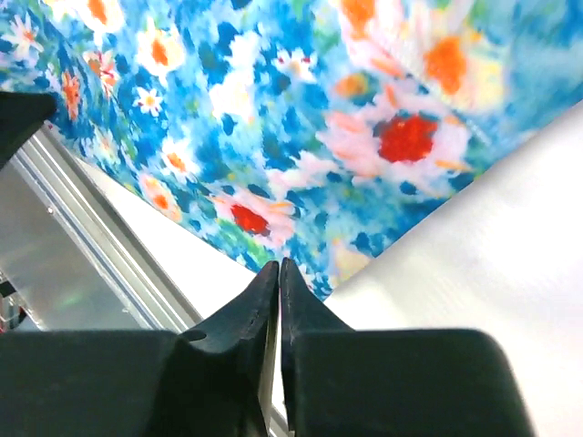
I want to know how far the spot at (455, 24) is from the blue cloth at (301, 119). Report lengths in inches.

Roughly 2.6 inches.

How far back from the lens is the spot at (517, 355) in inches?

Estimated at 6.6 inches.

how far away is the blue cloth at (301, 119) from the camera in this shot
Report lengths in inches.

I'd estimate 6.2 inches.

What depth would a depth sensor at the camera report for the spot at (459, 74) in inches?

4.9 inches.

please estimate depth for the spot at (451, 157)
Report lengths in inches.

Estimated at 5.4 inches.

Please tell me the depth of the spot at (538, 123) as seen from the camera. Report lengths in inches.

4.8 inches from the camera.

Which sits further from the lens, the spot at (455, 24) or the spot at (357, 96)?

It would be the spot at (357, 96).

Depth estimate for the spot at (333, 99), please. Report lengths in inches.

5.8 inches or so.

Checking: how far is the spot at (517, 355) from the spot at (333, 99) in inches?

Estimated: 5.8 inches.

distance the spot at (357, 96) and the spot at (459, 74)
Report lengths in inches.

Estimated: 1.5 inches.

